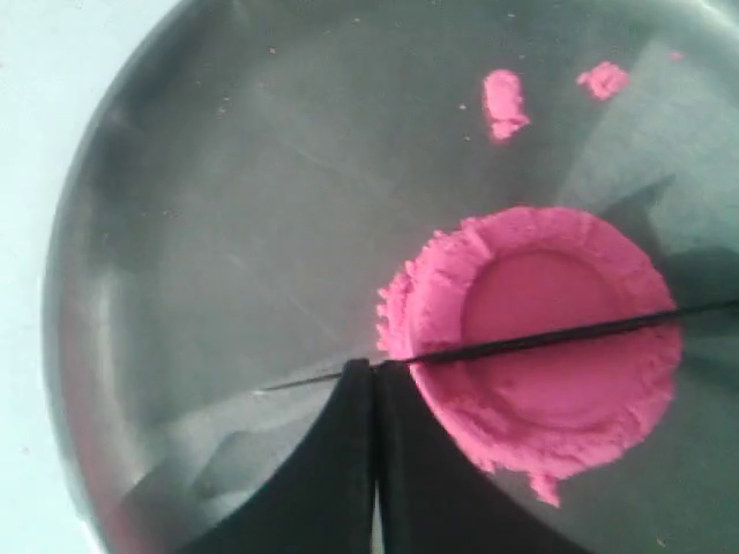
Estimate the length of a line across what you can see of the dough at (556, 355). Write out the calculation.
Actual size ≈ 6.8 cm
Edge pixels: (456, 229), (629, 447)
Apparent size = √((629 − 456)² + (447 − 229)²) = 278 px
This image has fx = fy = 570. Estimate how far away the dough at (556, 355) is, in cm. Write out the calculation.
Depth = focal length × actual size ÷ apparent size = 570 × 6.8 ÷ 278 = 13.9 cm
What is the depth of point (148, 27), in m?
0.201
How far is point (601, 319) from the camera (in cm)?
14.6
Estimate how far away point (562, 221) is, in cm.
15.0
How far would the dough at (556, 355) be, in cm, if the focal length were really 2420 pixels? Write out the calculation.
Depth = focal length × actual size ÷ apparent size = 2420 × 6.8 ÷ 278 = 59.2 cm
